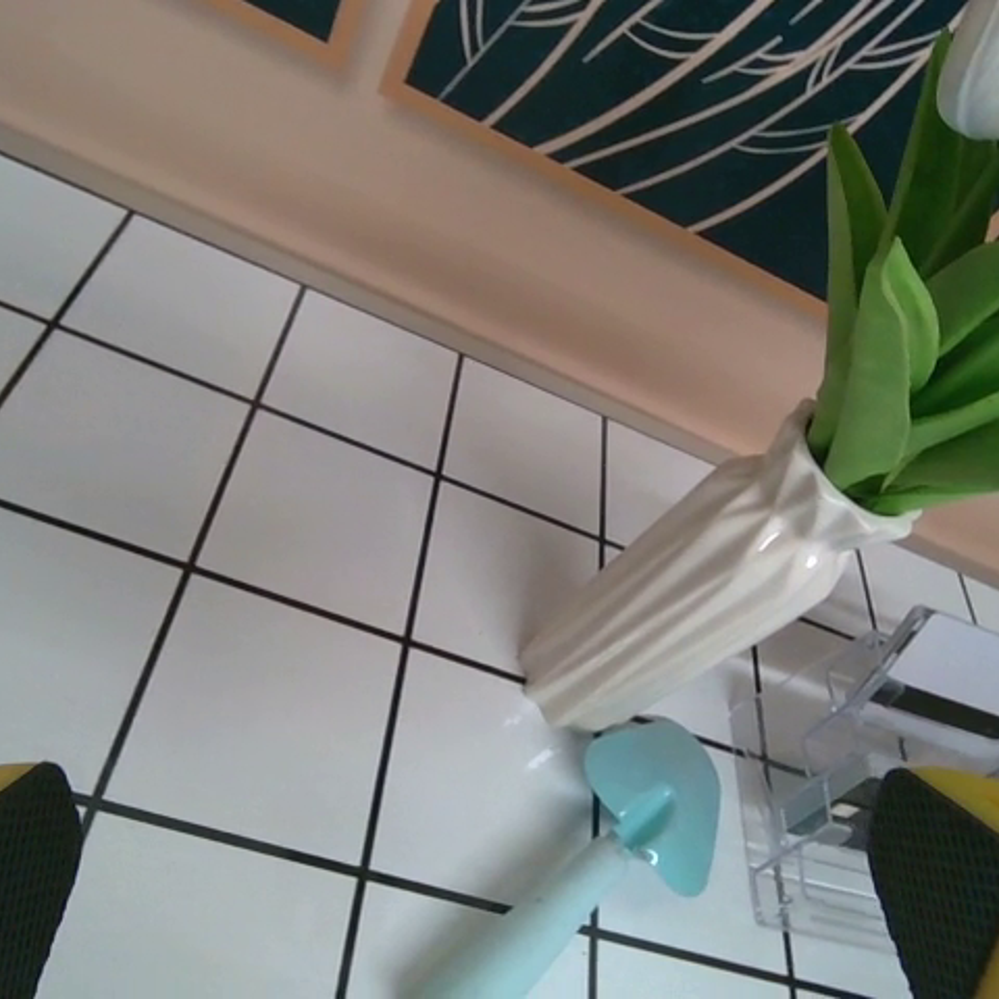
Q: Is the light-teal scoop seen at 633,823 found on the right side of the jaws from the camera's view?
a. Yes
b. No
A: a
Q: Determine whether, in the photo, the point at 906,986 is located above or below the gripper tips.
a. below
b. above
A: a
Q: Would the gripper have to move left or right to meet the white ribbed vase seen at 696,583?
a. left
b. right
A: b
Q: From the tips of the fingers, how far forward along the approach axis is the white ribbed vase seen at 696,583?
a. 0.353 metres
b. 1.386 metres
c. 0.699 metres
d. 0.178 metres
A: d
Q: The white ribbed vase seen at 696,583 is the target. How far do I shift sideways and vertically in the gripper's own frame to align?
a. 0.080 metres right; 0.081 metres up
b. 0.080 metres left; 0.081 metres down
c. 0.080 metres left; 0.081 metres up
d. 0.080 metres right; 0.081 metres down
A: d
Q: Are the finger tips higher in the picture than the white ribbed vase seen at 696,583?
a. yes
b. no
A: b
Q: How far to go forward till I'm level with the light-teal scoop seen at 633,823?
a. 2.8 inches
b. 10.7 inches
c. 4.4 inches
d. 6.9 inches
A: d
